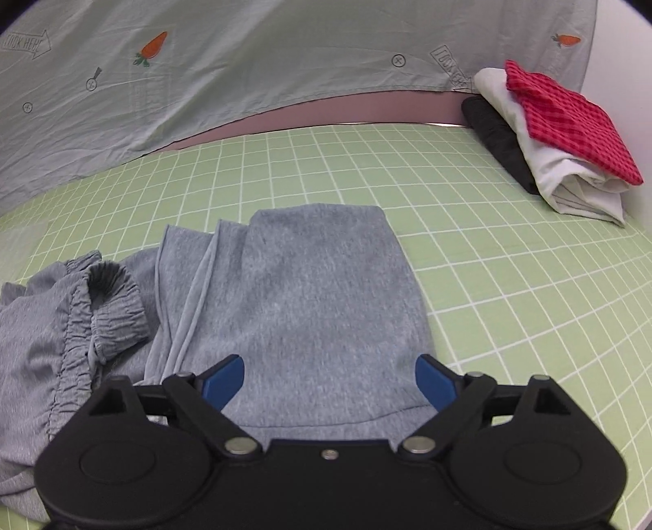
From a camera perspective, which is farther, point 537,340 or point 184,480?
point 537,340

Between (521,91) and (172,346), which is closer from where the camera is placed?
(172,346)

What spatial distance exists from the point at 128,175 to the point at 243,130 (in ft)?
0.705

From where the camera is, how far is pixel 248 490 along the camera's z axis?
0.140 ft

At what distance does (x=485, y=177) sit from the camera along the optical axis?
0.386 metres

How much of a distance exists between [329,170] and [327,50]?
0.252 metres

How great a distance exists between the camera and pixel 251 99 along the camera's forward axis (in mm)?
440

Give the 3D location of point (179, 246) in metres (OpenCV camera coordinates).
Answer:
(-0.141, -0.033, 0.252)

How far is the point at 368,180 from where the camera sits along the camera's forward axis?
0.361m

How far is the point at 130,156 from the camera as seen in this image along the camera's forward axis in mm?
426

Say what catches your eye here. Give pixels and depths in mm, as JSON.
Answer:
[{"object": "pale carrot-print cloth", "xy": [203, 82], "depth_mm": 386}, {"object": "waistband", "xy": [102, 301], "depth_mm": 192}, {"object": "sweatpants", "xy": [318, 294], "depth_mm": 234}, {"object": "pinkish strip", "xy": [326, 109], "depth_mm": 478}]

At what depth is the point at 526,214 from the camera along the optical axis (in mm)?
332

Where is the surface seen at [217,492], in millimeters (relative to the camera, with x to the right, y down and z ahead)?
(-20, 36, 41)

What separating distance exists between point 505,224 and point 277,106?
409 millimetres

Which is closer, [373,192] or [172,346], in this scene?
[172,346]

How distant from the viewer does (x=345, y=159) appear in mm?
400

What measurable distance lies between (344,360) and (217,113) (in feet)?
1.526

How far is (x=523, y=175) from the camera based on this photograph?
36.8 cm
